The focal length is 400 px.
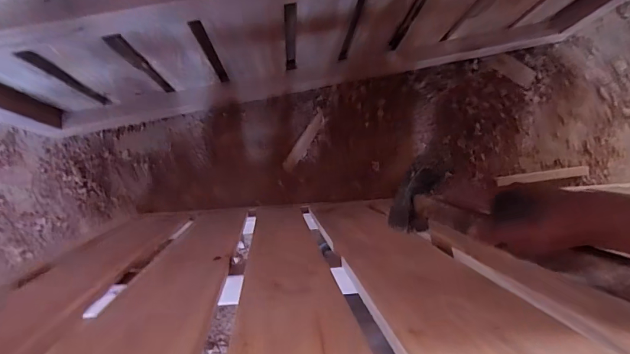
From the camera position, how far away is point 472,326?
324 mm

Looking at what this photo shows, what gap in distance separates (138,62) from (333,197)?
0.574m

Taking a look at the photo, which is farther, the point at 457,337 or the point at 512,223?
the point at 512,223

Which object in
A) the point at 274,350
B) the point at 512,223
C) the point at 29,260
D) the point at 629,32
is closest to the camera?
the point at 274,350

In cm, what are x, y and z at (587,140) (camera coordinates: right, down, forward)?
(78.2, -10.4, 114.7)

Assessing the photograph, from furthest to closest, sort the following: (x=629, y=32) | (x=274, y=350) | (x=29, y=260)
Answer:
(x=629, y=32) > (x=29, y=260) > (x=274, y=350)

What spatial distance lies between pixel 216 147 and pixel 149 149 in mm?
172

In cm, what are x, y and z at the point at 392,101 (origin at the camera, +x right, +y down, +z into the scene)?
(20.7, -20.4, 107.3)

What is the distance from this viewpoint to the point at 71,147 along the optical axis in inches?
40.53

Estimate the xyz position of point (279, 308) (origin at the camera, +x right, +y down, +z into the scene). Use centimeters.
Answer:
(-3.3, 12.3, 37.3)

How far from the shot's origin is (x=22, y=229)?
102.2cm

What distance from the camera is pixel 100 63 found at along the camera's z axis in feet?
2.463

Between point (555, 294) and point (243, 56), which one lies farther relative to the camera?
point (243, 56)

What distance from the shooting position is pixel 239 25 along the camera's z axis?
2.224 ft

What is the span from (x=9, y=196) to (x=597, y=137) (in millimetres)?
1608

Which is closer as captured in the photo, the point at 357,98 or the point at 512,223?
the point at 512,223

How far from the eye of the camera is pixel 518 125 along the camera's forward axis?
1.129 metres

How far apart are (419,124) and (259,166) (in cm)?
45.7

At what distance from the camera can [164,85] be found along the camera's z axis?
0.924m

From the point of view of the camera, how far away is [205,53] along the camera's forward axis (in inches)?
31.37

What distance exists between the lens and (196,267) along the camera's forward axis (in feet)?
1.666

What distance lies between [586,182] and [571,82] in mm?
286

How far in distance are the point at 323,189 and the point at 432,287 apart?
688 millimetres
